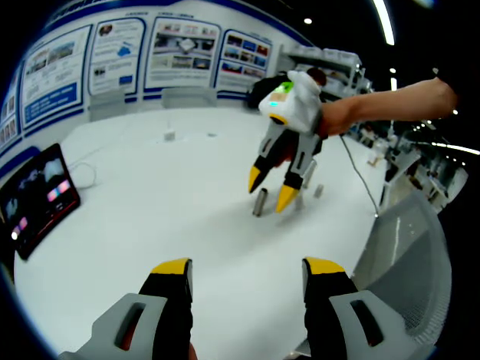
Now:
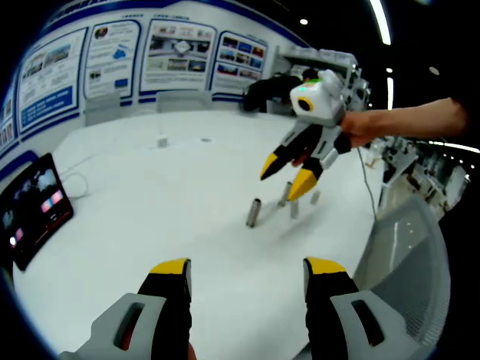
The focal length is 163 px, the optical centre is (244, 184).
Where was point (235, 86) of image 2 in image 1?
[239, 84]
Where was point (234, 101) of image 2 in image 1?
[238, 99]
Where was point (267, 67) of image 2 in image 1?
[272, 65]
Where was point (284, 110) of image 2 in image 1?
hidden
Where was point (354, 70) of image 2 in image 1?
[358, 69]
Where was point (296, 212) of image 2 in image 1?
[300, 204]
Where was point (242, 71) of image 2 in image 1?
[246, 69]
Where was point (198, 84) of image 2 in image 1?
[203, 82]
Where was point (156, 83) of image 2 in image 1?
[160, 80]
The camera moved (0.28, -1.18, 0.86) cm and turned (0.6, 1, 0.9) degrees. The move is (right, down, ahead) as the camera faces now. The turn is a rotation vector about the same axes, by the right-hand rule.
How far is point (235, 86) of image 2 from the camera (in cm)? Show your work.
In image 1: (239, 84)
Lens distortion: too large to triangulate
Estimated depth ~ 226.8 cm
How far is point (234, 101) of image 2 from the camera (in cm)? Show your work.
In image 1: (238, 99)
Lens distortion: too large to triangulate
Estimated depth ~ 245.0 cm
